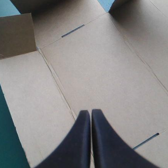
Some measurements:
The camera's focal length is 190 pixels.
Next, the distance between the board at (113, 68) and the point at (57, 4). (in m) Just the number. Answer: 0.243
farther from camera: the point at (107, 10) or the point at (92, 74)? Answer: point at (107, 10)
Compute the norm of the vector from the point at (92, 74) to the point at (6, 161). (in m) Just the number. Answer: 0.231
